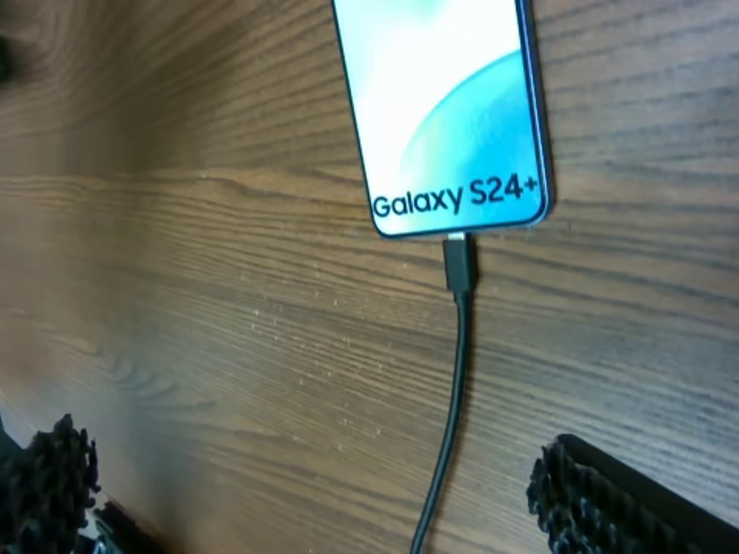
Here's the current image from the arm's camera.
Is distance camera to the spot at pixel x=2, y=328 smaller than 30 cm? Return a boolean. false
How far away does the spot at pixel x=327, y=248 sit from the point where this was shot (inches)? about 9.8 in
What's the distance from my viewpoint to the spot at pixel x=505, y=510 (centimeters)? about 22.4 cm
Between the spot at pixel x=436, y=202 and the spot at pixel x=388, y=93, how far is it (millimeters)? about 48 mm
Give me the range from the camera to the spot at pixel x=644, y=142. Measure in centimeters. about 15.9 cm
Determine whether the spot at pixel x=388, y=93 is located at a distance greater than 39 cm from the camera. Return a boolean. false
